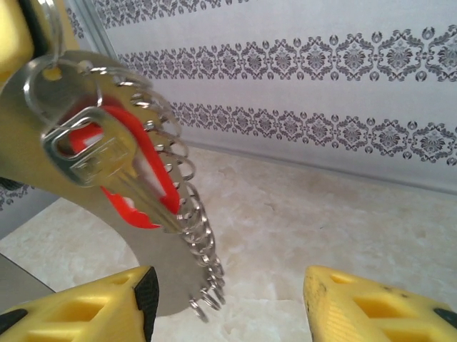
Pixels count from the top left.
The approach-axis offset between the TCP and the silver key at pixel <107, 168> is 0.6 centimetres.
Relative to the end effector, the silver key at pixel <107, 168> falls on the left.
In the gripper's frame, the silver key at pixel <107, 168> sits relative to its pointing line, up or down, at 3.8 centimetres up.
